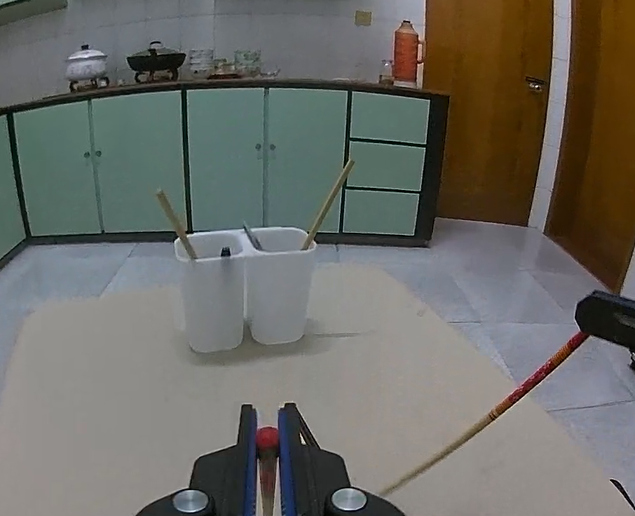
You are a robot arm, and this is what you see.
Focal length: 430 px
How much farther away does the point at (308,116) sit than the point at (383,468)? Tell me briefly. Answer: Something like 152 cm.
Do you think the point at (22,500) or the point at (50,188) is closer to the camera? Tell me briefly. Answer: The point at (22,500) is closer to the camera.
What's the distance to the point at (336,125) from the camera position? Tell me briefly. Answer: It's roughly 189 cm from the lens.
Please tell me the depth of the point at (461,376) as seen from the camera. Tell me briefly. Answer: Roughly 47 cm.
I want to know how far the point at (172,60) is from the camera. Tell me briefly. Answer: Roughly 191 cm.
I want to know how far the point at (50,188) is from the point at (461,376). Tell me briefly. Answer: My estimate is 213 cm.
If I drew a straight line from the point at (308,116) to the point at (22,500), how long would it be? Tell me briefly. Answer: Roughly 183 cm in a straight line.
